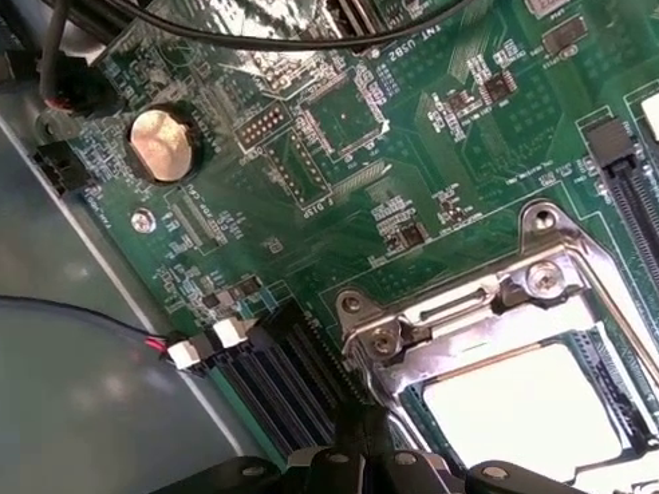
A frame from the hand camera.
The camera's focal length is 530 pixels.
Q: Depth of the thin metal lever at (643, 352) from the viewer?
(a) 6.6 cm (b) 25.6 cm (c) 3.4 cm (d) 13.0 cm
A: d
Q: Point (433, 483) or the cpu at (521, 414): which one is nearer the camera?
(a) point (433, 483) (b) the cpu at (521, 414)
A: a
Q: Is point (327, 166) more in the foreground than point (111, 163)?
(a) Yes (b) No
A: a
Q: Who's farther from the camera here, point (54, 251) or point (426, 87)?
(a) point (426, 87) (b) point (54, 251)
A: b
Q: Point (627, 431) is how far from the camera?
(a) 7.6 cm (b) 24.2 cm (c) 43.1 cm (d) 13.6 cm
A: d
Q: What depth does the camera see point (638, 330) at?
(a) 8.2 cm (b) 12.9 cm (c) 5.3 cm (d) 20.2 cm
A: b
